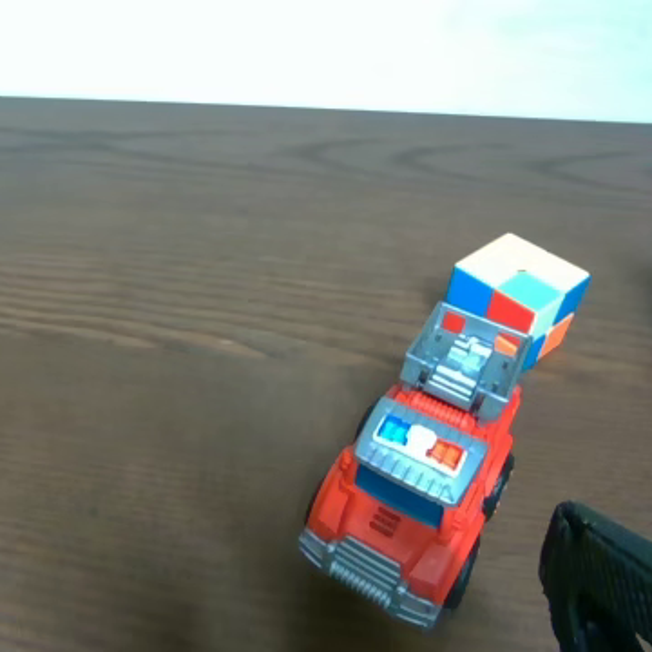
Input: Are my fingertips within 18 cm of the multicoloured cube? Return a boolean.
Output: false
